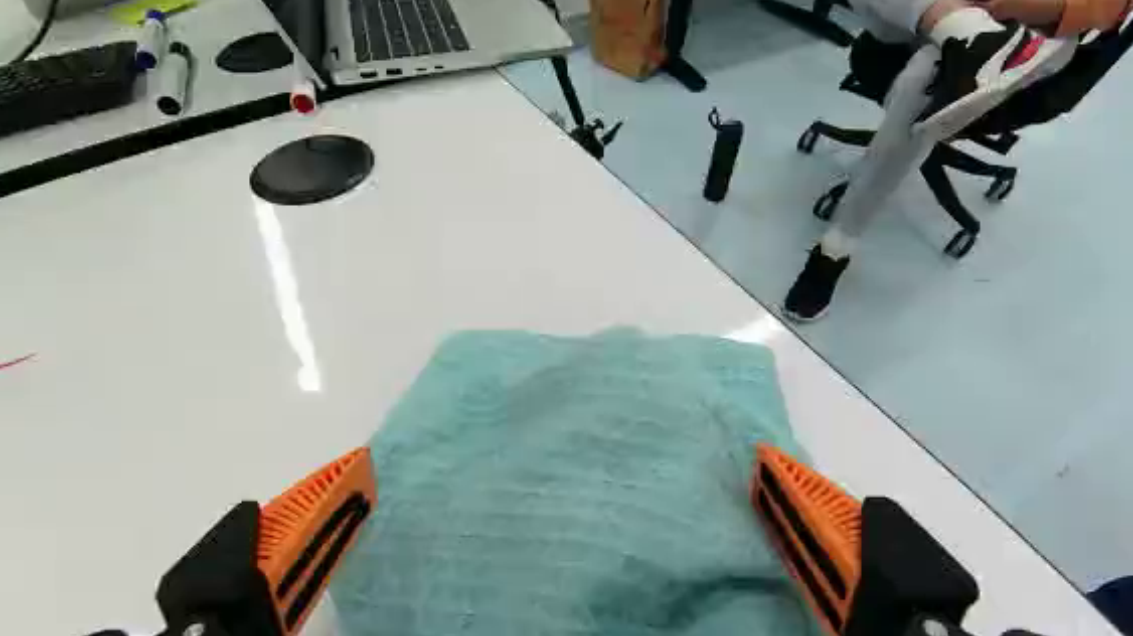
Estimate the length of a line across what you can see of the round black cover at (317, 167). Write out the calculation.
Real size ≈ 9.1 cm
Edge pixels: (250, 185), (373, 154)
Apparent size = √((373 − 250)² + (185 − 154)²) = 127 px
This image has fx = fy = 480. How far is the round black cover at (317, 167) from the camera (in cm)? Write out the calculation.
Depth = focal length × real size ÷ apparent size = 480 × 9.1 ÷ 127 = 34.4 cm
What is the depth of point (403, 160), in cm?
37.1
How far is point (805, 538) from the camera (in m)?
0.14
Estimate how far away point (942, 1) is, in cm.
87.7
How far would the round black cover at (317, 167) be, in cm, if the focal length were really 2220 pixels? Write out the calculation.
Depth = focal length × real size ÷ apparent size = 2220 × 9.1 ÷ 127 = 159.1 cm
